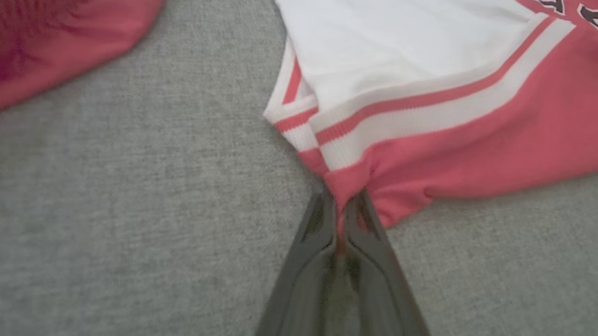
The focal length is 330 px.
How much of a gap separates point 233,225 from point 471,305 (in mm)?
75

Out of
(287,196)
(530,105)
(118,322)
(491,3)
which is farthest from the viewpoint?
(491,3)

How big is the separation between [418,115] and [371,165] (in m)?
0.024

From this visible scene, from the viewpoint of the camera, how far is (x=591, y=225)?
0.118 metres

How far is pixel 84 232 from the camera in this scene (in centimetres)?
8.5

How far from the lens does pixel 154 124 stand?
0.100 m

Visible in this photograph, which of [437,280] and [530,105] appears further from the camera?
[530,105]

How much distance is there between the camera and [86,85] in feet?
0.334

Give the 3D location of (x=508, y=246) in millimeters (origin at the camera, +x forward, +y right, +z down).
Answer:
(106, 72, 27)

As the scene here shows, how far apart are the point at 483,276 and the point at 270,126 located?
0.276 feet

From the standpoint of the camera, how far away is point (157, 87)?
4.19 inches

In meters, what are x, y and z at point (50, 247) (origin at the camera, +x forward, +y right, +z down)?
(0.082, -0.057, 0.018)

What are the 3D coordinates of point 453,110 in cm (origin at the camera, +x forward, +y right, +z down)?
(10.8, 5.3, -2.0)

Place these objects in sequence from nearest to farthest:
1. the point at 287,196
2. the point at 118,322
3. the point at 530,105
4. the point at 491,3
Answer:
the point at 118,322 → the point at 287,196 → the point at 530,105 → the point at 491,3

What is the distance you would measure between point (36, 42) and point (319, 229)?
94 millimetres

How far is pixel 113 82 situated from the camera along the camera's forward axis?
104 millimetres

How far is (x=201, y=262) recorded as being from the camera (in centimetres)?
8.7

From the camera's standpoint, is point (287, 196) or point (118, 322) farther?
point (287, 196)

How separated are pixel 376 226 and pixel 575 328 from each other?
86 millimetres

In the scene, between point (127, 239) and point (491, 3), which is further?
point (491, 3)

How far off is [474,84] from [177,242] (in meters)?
0.109

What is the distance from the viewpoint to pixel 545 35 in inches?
5.47

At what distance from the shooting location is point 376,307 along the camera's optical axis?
0.064 meters
